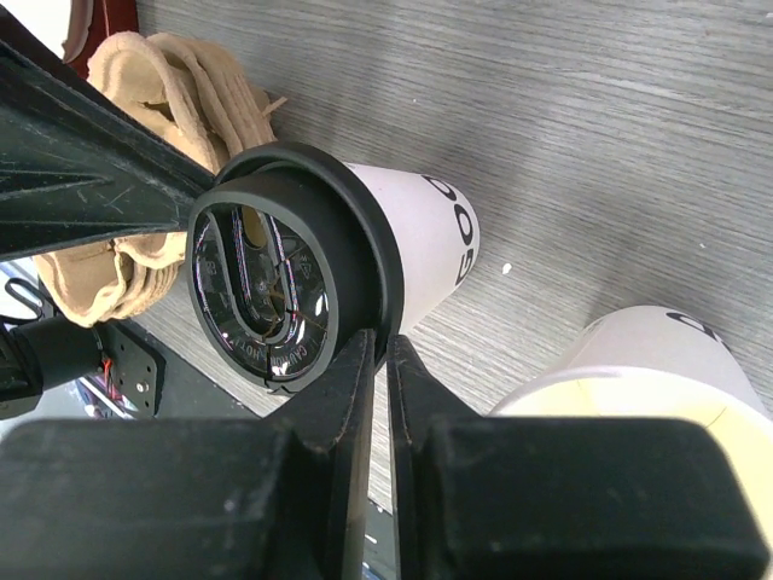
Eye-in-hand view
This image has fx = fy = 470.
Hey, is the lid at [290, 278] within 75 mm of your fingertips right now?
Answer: yes
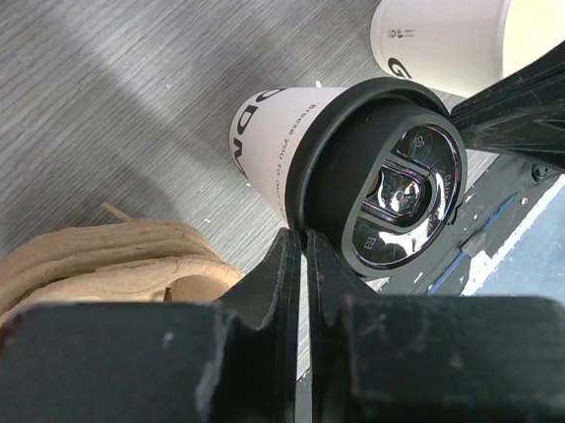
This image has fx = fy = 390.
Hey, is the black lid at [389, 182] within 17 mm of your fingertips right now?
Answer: no
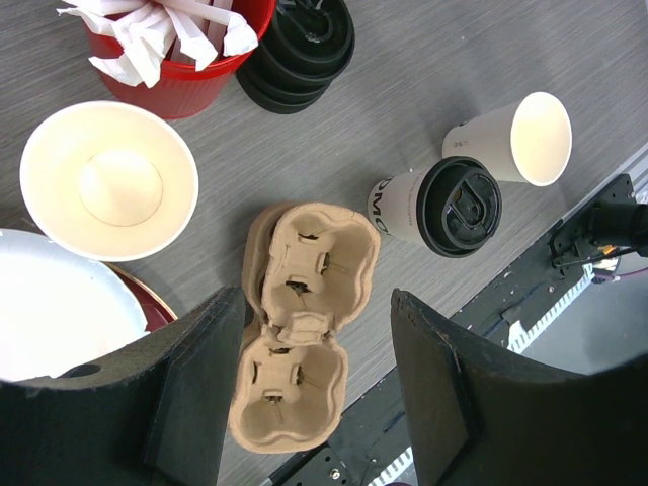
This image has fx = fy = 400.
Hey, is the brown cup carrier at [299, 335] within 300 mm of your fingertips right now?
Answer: yes
